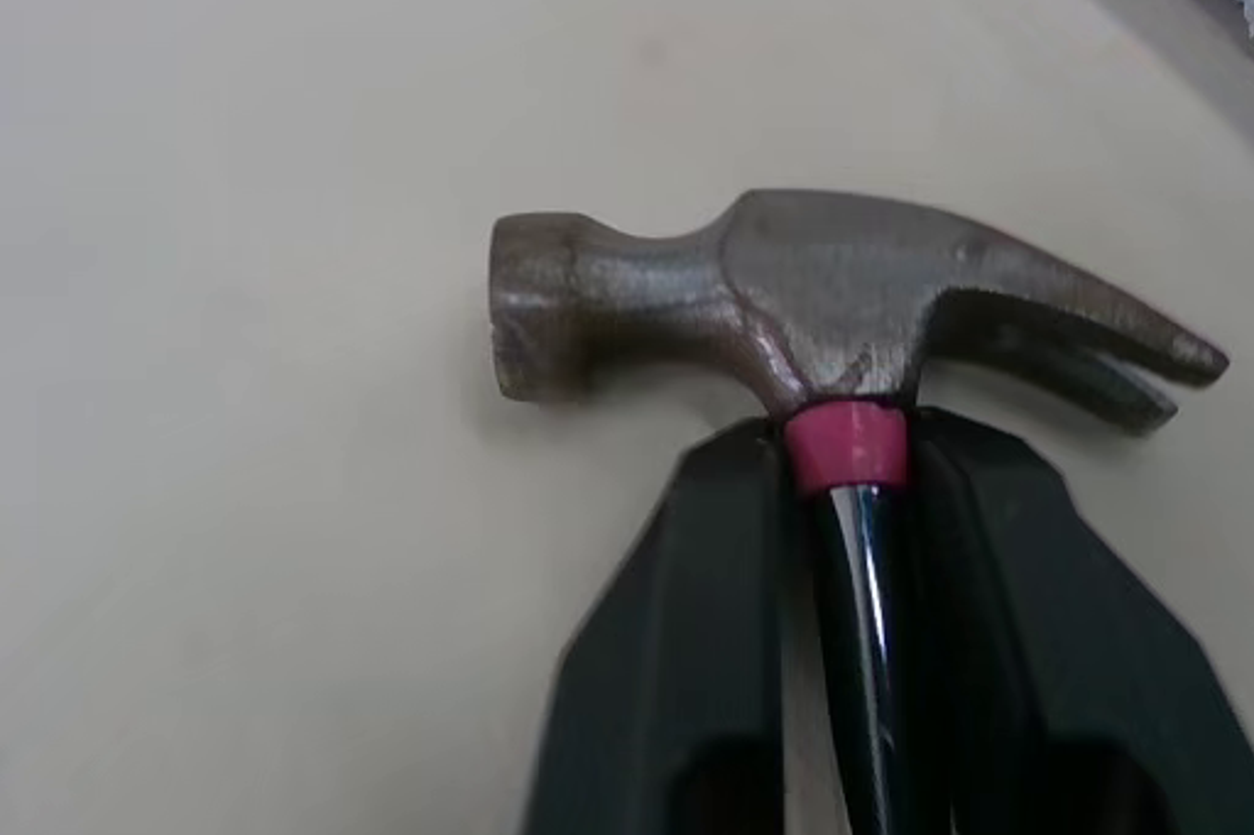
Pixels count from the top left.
**Question:** Should someone behind the camera, looking the same way, grab the pink bit strip with their right or left hand to avoid reaching across their body?
a) right b) left
**Answer:** a) right

**Question:** Swinging the camera to the right, is the pink bit strip lost from view earlier or later than the middle of the current shot?
a) earlier b) later
**Answer:** b) later

